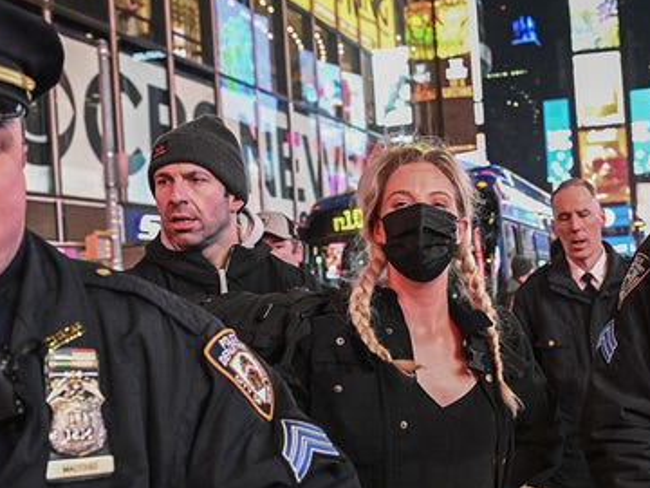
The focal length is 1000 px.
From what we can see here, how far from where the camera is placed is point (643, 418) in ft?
11.2

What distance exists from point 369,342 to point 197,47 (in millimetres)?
19666

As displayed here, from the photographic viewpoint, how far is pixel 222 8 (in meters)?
23.5

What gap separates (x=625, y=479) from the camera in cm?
330

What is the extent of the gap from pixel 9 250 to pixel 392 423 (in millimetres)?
1817

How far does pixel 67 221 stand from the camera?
16894mm

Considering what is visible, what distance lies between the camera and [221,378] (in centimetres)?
195

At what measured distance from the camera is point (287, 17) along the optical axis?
27.0 metres

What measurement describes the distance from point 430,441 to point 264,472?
1615 millimetres

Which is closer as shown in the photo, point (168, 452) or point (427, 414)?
point (168, 452)

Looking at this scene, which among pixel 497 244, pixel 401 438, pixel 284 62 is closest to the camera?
pixel 401 438

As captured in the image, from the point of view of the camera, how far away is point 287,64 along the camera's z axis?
26.5 meters

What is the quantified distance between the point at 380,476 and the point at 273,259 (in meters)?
2.11

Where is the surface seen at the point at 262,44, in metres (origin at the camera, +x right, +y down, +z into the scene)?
(-1.57, -5.06, 25.40)

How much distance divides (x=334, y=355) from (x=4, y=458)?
1823mm

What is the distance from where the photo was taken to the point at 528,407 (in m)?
3.88

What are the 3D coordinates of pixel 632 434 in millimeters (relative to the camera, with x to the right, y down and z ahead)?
(1048, 649, 3366)

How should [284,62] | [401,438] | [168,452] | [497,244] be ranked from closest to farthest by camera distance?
[168,452], [401,438], [497,244], [284,62]

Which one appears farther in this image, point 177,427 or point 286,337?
point 286,337

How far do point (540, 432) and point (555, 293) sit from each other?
2.27 metres

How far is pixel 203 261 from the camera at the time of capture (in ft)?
14.8

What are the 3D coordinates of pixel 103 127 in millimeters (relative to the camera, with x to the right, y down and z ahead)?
(-2663, -1404, 12143)
